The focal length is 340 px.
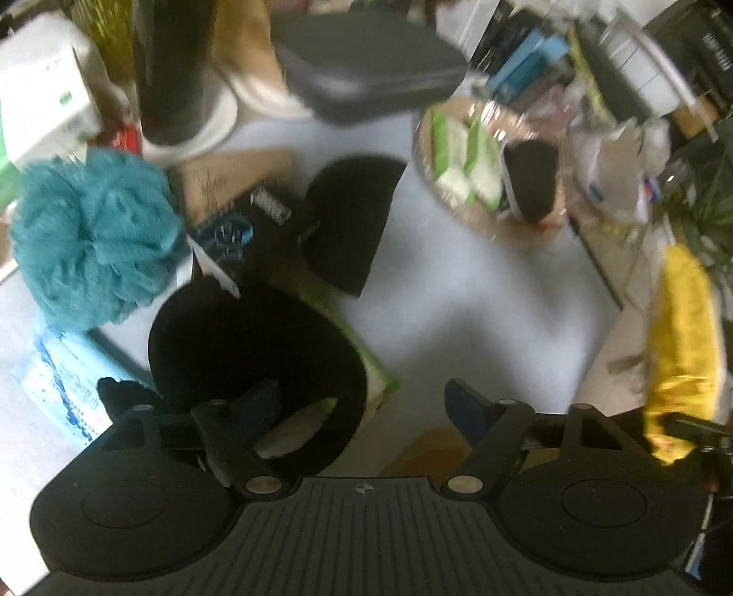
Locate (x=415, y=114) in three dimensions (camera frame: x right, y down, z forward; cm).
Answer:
(6.1, -22.3, 35.0)

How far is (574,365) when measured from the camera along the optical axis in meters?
0.364

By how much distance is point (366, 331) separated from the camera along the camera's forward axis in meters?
0.274

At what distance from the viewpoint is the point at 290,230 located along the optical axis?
19.8cm

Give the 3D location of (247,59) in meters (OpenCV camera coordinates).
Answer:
(-0.111, -0.235, 0.249)

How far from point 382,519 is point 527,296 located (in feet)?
1.179

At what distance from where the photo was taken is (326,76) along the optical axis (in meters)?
0.238

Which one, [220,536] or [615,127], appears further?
[615,127]

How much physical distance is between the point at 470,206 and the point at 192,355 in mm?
302

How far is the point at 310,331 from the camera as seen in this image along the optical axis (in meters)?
0.217

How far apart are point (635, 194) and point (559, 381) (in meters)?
0.303

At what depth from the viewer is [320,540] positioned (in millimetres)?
45

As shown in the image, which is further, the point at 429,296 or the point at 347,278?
the point at 429,296

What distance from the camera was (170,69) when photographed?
0.173m

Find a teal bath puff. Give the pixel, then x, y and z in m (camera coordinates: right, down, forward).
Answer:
[96, 239], at (-0.147, -0.037, 0.143)

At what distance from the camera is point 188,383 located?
0.630 ft

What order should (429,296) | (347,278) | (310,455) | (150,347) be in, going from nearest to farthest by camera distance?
(150,347) < (310,455) < (347,278) < (429,296)

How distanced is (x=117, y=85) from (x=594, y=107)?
0.649 meters
